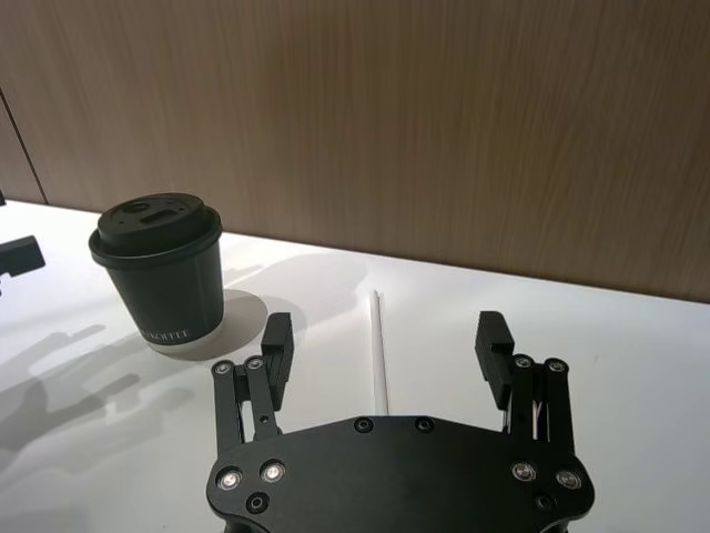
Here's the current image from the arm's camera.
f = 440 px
Operator: Checking: how far is the point at (571, 494) from my camera right now?
Robot: 10.1 cm
Operator: Checking: how far is the point at (569, 325) from my camera right now?
Robot: 37.7 cm
Operator: Checking: how far is the straw near (379, 355) from my camera right now?
Robot: 34.8 cm
Operator: Checking: how far is the point at (171, 384) from my camera right now?
Robot: 31.8 cm
Operator: Checking: how far is the point at (538, 495) from my camera right now?
Robot: 10.2 cm
Operator: Checking: how far is the point at (306, 41) from my camera right now?
Robot: 38.1 cm
